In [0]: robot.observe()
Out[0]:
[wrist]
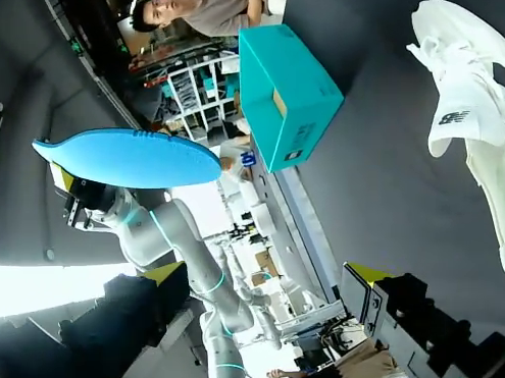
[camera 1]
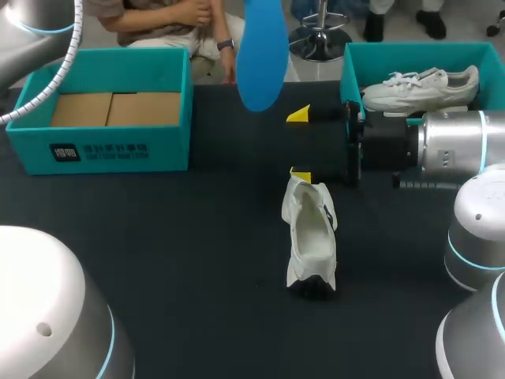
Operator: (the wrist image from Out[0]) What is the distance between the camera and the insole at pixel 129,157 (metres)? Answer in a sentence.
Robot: The insole at pixel 129,157 is at a depth of 0.15 metres.
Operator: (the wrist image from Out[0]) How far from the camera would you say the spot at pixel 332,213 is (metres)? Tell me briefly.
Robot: The spot at pixel 332,213 sits 0.67 metres from the camera.
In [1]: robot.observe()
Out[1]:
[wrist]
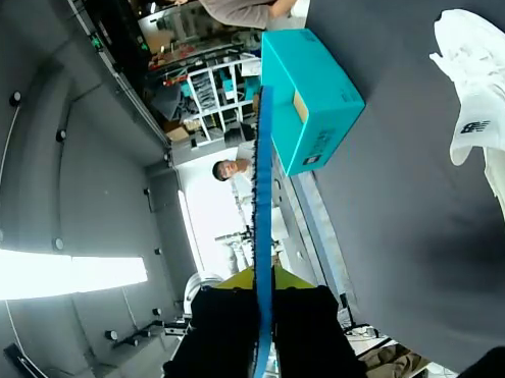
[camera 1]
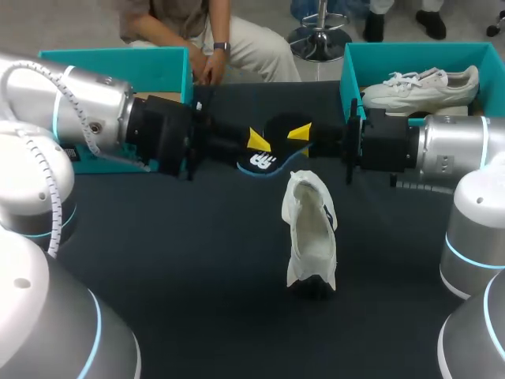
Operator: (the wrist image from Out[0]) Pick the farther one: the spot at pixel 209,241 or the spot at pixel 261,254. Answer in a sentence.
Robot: For the spot at pixel 209,241 versus the spot at pixel 261,254, the deeper object is the spot at pixel 261,254.
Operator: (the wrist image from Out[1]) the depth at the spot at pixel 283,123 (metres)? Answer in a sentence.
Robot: The z-distance from the camera to the spot at pixel 283,123 is 0.78 metres.
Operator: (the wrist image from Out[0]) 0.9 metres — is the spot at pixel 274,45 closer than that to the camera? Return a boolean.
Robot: True
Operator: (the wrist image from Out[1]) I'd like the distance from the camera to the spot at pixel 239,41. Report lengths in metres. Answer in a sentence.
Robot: The spot at pixel 239,41 appears at a camera distance of 2.78 metres.
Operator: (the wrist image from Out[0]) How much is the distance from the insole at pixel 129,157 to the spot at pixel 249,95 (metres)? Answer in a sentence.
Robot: Taking depth into account, the insole at pixel 129,157 and the spot at pixel 249,95 are 0.67 metres apart.
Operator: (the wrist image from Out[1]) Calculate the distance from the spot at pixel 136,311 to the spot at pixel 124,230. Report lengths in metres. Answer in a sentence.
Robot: The actual distance between the spot at pixel 136,311 and the spot at pixel 124,230 is close to 1.51 metres.
